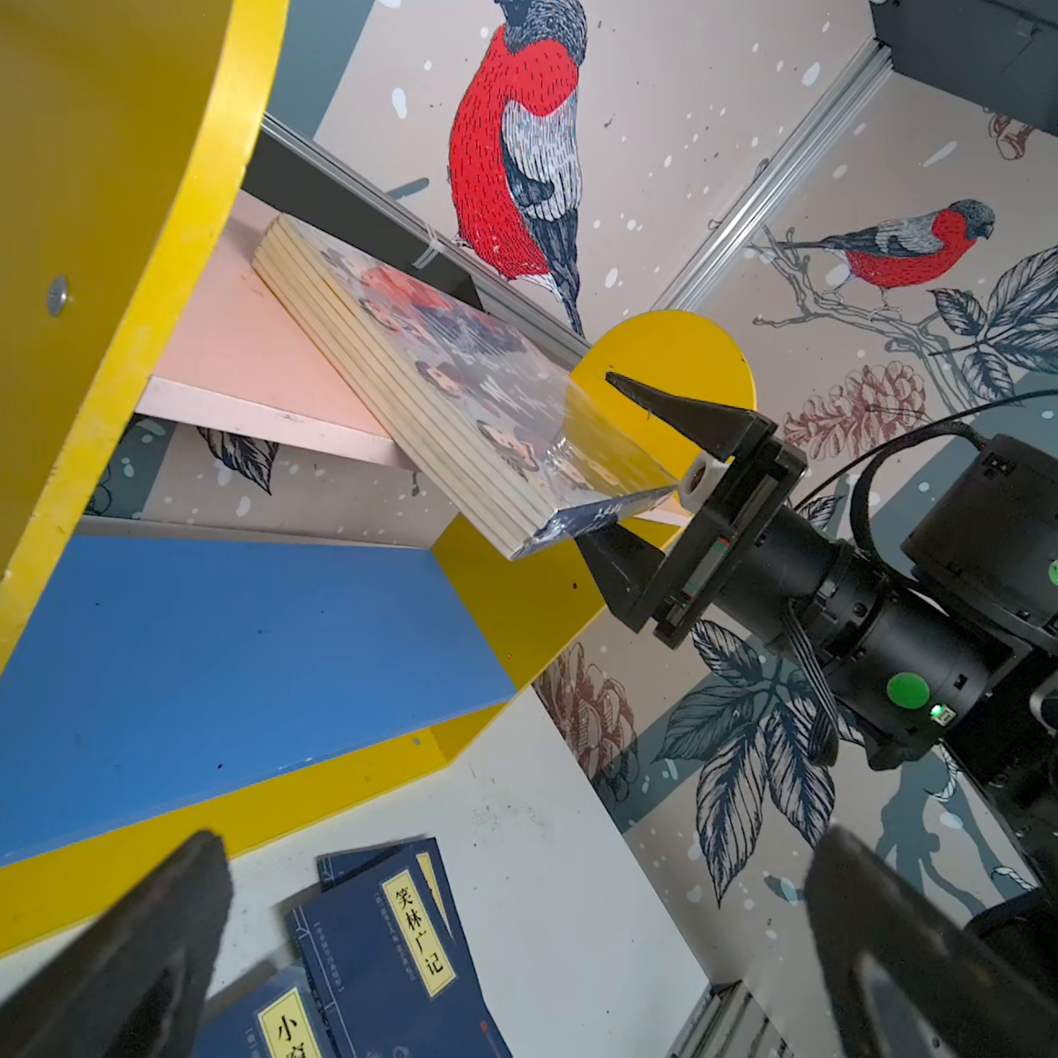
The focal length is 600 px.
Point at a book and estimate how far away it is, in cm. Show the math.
Position in the image: (392, 979)
Opposite edges: (320, 1010), (464, 949)
Size in the image = √((464 − 320)² + (1010 − 949)²) = 156 px
True size ≈ 13.4 cm
Distance = focal length × true size ÷ size in the image = 600 × 13.4 ÷ 156 = 51.5 cm
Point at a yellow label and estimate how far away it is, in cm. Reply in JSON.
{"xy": [405, 901], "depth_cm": 53.8}
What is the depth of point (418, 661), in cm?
58.4
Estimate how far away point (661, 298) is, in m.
0.932
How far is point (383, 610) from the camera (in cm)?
60.2
